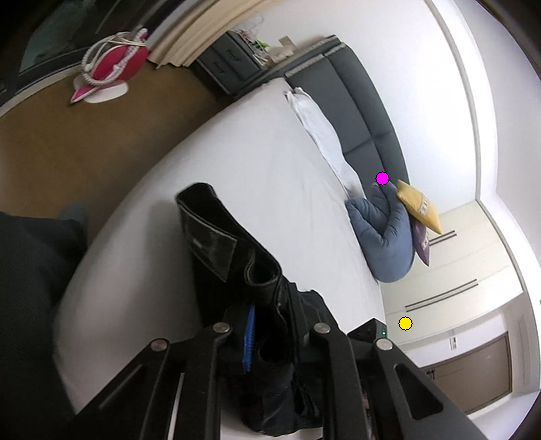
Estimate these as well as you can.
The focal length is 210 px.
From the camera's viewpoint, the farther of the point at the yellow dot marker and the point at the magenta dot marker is the point at the yellow dot marker.
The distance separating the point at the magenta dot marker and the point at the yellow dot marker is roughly 1.71 metres.
